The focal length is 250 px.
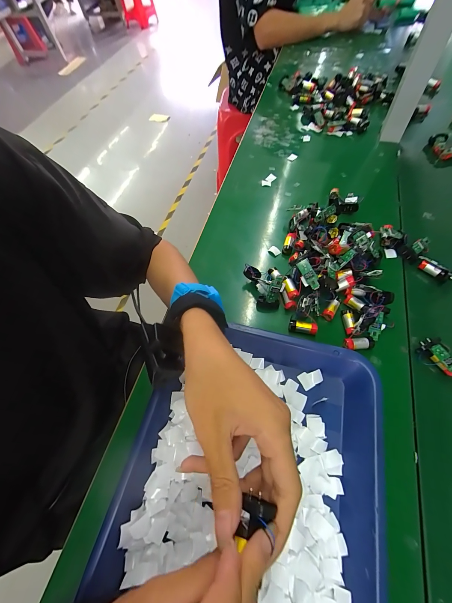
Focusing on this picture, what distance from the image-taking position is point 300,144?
565mm

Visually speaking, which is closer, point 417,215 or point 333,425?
point 333,425

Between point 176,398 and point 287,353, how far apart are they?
0.149 metres

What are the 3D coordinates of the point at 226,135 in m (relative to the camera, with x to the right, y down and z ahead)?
(0.004, -0.922, 1.375)

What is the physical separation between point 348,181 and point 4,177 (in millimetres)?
558

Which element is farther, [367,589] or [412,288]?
[412,288]

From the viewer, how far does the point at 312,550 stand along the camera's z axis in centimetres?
23.5

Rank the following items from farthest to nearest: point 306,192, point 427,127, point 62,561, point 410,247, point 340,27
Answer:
point 340,27, point 427,127, point 306,192, point 410,247, point 62,561

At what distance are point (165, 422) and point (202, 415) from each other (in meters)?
0.136

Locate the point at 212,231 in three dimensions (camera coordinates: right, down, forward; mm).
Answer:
(-24, -130, 458)

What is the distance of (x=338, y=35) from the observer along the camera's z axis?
862 millimetres

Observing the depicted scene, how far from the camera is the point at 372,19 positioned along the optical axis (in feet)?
2.929

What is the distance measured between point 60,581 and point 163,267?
13.83 inches

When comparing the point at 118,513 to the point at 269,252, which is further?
the point at 269,252

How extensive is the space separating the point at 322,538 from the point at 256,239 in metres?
0.393

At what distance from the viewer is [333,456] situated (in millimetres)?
273

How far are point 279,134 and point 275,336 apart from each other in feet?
1.723

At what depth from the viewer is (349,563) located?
0.747 feet

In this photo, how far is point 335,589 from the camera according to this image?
224mm

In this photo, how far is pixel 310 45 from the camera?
2.745 ft

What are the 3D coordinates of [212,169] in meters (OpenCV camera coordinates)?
(-0.089, -0.898, 1.679)

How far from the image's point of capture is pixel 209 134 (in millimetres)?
2027

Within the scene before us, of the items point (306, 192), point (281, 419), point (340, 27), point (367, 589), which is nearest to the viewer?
point (281, 419)
